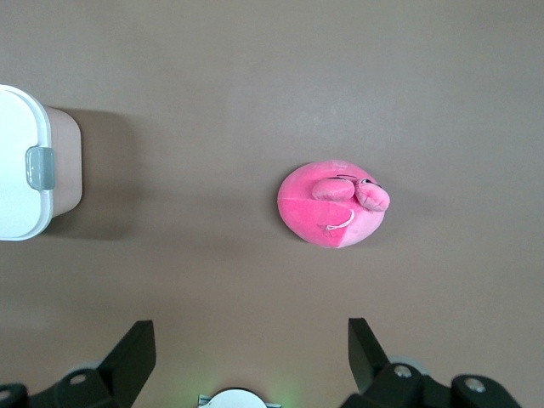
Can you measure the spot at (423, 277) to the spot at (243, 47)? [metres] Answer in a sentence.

The spot at (423, 277) and the spot at (243, 47) sit about 0.578 m from each other.

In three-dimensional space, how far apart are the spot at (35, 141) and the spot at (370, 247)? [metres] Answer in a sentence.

The distance of the spot at (35, 141) from the spot at (370, 247) is about 0.608 m.

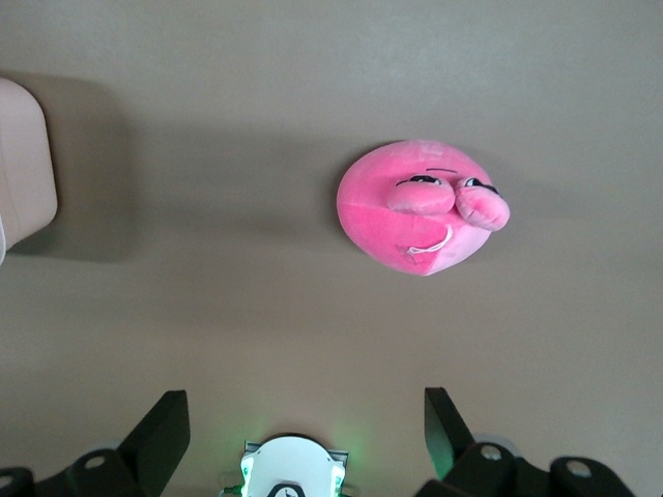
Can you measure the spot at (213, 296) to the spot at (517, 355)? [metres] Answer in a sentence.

The spot at (213, 296) and the spot at (517, 355) sit about 0.481 m from each other.

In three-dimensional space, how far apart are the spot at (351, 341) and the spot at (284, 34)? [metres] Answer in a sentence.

The distance of the spot at (351, 341) from the spot at (284, 34) is about 0.436 m.

